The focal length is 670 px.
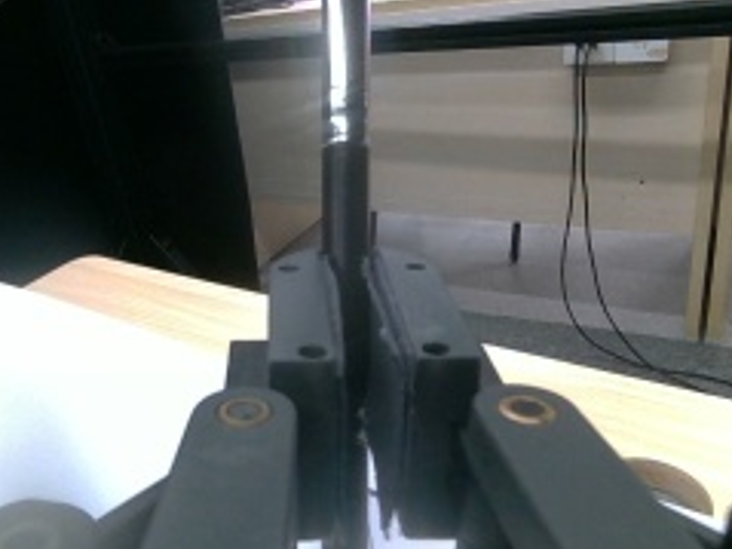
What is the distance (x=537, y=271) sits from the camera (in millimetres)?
1805

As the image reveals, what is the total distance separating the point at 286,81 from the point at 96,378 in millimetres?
1325

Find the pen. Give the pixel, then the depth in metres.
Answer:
(344, 69), 0.089 metres

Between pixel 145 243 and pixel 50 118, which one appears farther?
pixel 145 243

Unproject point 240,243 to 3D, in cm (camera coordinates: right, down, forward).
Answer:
(-27.9, -6.7, 144.8)

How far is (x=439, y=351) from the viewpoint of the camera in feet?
0.26

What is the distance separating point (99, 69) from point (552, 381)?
52.26 inches

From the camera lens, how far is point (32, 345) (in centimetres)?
46.2

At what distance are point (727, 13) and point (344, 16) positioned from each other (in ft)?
2.96

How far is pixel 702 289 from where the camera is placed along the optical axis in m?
1.41

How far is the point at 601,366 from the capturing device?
57.15 inches

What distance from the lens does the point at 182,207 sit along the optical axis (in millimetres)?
1485

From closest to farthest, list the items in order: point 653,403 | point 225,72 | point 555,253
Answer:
point 653,403, point 225,72, point 555,253

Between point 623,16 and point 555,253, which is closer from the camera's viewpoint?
point 623,16

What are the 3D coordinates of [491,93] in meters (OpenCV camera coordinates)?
(0.253, -0.372, 1.401)

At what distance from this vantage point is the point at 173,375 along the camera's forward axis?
0.41 m

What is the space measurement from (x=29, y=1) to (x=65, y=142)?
0.31 meters

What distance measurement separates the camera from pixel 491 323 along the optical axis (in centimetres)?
164.7
